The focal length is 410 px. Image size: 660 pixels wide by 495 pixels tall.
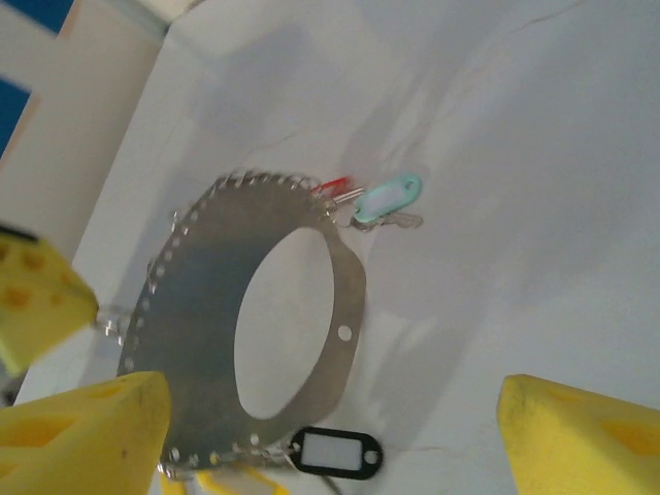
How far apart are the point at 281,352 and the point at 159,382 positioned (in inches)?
7.63

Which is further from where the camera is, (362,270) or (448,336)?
(362,270)

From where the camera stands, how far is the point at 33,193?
68.8cm

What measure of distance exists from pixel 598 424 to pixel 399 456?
0.506 ft

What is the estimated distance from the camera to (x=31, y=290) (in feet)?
0.532

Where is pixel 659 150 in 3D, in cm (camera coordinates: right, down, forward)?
(14.4, -4.2, 17.4)

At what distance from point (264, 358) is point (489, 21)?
27.1cm

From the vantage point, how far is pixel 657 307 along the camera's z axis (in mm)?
157

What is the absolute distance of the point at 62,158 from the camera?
714 mm

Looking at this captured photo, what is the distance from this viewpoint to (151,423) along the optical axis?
0.086 metres

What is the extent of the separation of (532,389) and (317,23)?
0.407 m

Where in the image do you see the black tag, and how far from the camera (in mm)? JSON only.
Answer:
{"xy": [335, 454], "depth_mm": 216}

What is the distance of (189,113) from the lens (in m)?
0.534

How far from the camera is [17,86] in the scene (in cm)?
65.9

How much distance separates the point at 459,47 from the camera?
267mm

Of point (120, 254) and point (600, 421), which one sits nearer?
point (600, 421)

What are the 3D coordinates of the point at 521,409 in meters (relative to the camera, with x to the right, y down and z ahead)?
(0.040, 0.034, 0.084)

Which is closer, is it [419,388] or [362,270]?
[419,388]
